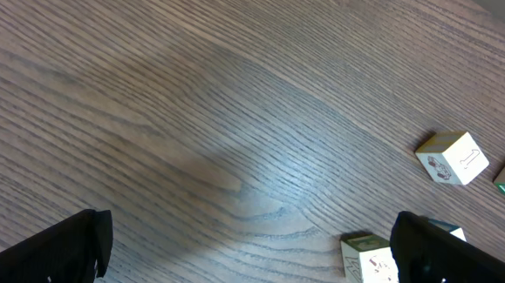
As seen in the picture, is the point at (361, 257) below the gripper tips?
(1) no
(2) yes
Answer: (2) yes
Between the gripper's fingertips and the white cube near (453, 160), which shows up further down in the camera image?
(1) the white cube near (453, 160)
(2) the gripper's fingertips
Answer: (2) the gripper's fingertips
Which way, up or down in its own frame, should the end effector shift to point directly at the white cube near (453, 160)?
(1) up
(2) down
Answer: (2) down
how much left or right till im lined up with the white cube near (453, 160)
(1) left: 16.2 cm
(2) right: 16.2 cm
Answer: (2) right: 16.2 cm
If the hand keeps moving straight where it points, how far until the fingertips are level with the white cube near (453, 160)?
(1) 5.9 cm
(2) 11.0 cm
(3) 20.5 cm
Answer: (2) 11.0 cm
